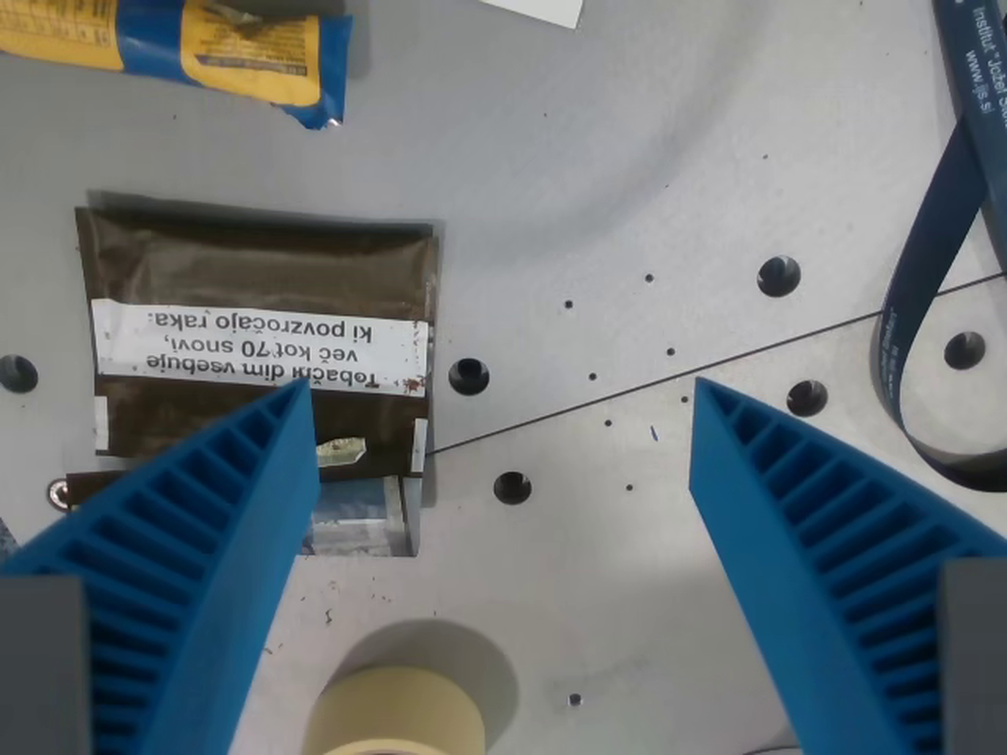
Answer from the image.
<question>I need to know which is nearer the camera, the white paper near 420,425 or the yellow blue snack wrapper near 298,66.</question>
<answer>The yellow blue snack wrapper</answer>
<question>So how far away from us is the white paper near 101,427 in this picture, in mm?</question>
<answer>424 mm</answer>
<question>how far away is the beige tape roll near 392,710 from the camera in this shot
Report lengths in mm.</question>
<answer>457 mm</answer>
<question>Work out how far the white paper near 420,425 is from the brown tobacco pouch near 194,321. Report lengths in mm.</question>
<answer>106 mm</answer>
